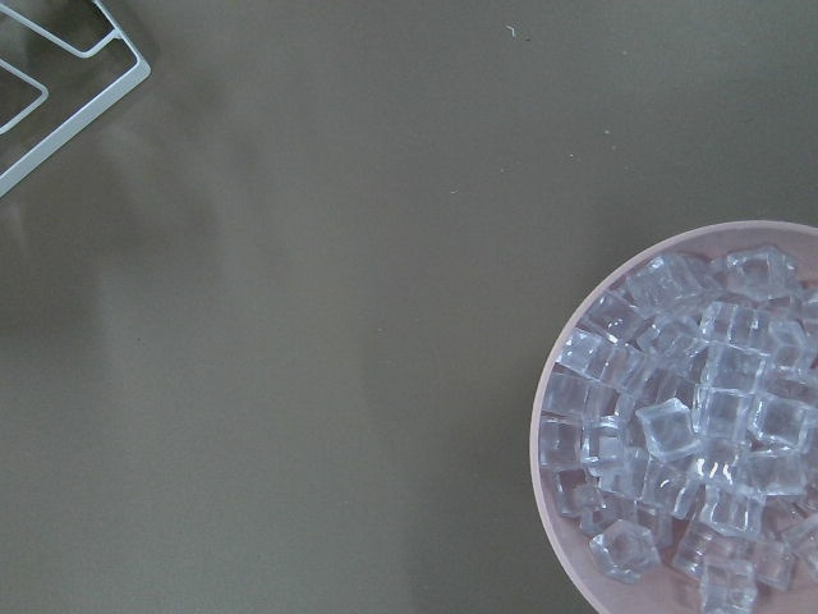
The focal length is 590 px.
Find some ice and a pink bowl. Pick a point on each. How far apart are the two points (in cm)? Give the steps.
Ice: pixel (623, 550), depth ~ 29.4 cm
Pink bowl: pixel (666, 591), depth ~ 29.8 cm
Difference across the image ~ 3.2 cm
Depth difference = 29.8 - 29.4 = 0.4 cm
Total distance = sqrt(difference across the image**2 + depth difference**2) = sqrt(3.2**2 + 0.4**2) = 3.2 cm
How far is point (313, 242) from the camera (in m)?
0.363
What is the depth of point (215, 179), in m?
0.367
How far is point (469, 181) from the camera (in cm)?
36.1
